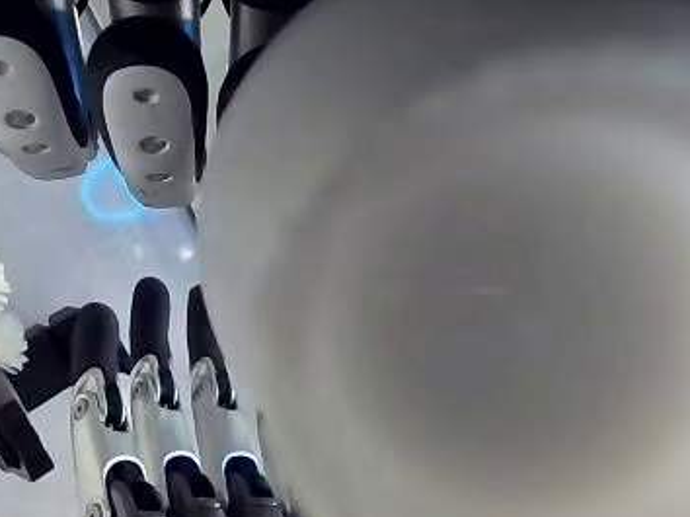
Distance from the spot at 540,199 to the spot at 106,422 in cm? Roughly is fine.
15 cm

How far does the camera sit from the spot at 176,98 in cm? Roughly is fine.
9 cm

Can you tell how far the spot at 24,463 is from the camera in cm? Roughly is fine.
25 cm

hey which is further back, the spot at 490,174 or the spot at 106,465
the spot at 106,465

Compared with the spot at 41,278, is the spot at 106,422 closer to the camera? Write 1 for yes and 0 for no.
1

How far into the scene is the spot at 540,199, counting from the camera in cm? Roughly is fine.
6 cm

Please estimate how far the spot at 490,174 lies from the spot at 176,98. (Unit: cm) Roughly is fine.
6 cm

